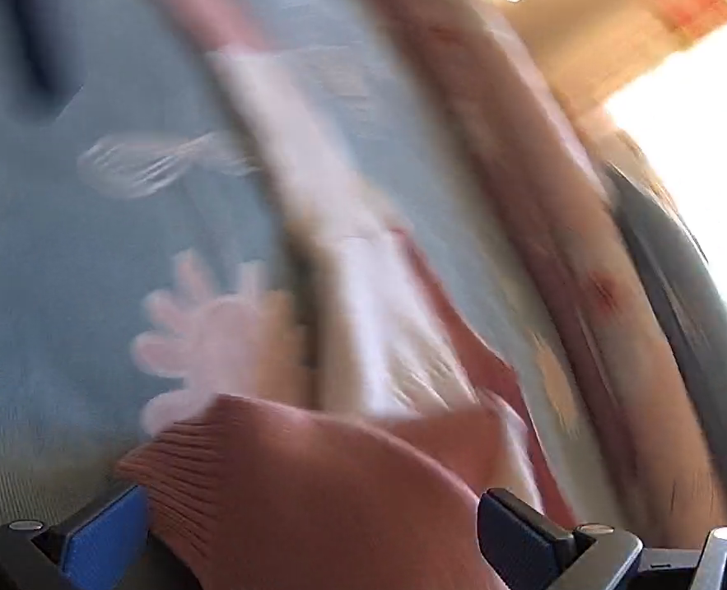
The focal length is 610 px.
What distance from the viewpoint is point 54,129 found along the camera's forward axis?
248 mm

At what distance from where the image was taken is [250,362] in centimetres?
28.5

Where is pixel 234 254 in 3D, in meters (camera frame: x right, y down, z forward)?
(-0.068, -0.022, 0.319)

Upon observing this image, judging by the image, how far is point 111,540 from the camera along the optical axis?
101 millimetres

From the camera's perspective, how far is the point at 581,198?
0.988 m

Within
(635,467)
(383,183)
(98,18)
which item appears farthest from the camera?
(635,467)

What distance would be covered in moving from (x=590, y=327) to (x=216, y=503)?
2.875 ft

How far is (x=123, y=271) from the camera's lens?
0.801ft

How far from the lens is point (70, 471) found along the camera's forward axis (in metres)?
0.177

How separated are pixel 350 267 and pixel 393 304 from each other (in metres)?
0.062

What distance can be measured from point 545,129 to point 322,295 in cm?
83.1

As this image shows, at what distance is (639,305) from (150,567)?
0.895 metres

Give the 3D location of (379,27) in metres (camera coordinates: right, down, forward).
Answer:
(0.037, -0.509, 1.088)

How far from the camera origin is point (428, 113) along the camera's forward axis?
38.35 inches

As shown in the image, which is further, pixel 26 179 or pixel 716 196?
pixel 716 196

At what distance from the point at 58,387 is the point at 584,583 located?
0.179 meters

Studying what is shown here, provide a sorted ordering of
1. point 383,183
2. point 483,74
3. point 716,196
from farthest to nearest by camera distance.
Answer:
point 716,196 → point 483,74 → point 383,183

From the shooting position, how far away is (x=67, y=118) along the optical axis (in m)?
0.259

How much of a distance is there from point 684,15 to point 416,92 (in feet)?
6.759

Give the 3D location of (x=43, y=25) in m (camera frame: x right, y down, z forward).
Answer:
(-0.095, -0.085, 0.157)

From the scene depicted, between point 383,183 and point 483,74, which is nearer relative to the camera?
point 383,183

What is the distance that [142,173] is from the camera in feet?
0.943

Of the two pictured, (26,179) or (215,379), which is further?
(215,379)
